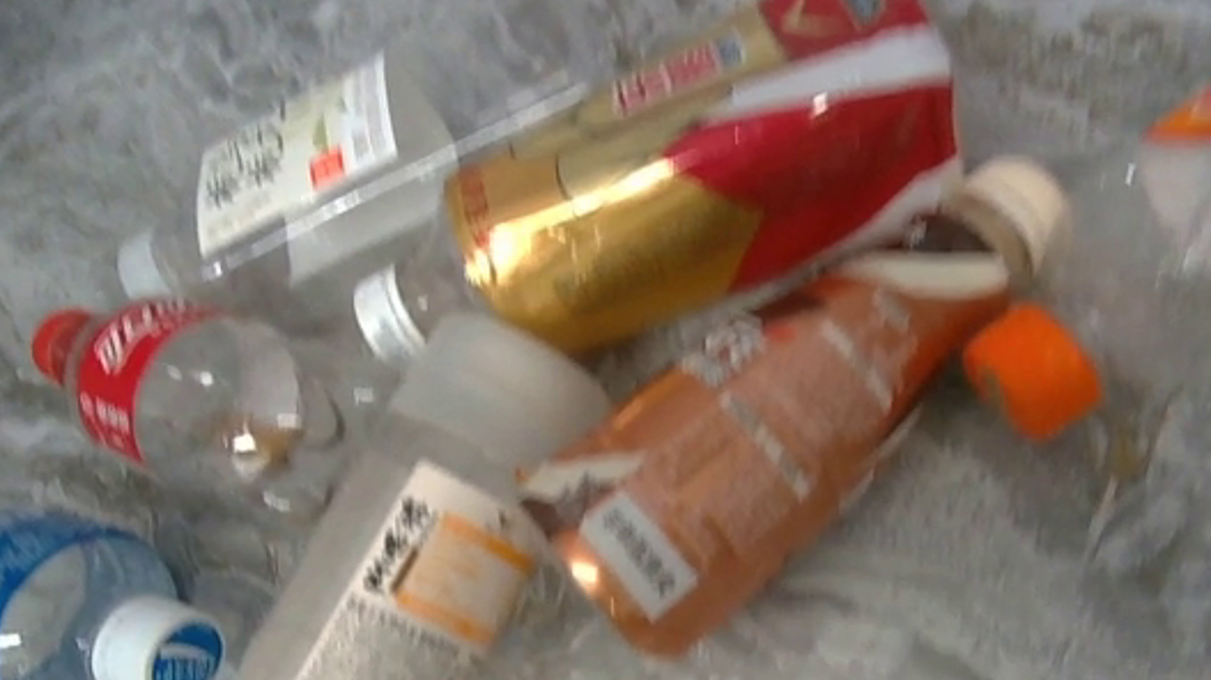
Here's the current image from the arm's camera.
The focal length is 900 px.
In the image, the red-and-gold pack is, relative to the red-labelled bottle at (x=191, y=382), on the right.
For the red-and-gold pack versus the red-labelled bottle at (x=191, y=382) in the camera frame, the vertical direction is up.
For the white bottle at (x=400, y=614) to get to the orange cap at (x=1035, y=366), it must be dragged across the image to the right.
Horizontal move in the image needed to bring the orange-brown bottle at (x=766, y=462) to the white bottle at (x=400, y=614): left.
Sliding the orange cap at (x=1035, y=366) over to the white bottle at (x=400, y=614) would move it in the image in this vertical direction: down.
